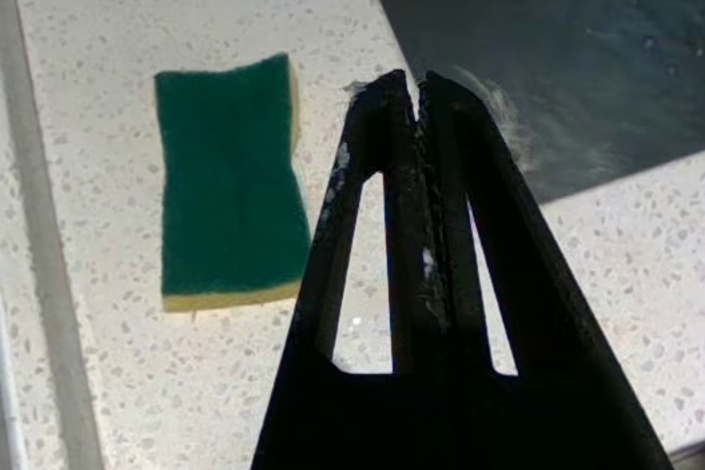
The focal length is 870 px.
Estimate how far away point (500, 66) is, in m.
0.636
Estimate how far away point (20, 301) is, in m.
0.280
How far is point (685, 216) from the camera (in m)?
0.339
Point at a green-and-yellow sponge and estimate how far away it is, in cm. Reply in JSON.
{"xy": [228, 179], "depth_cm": 33.8}
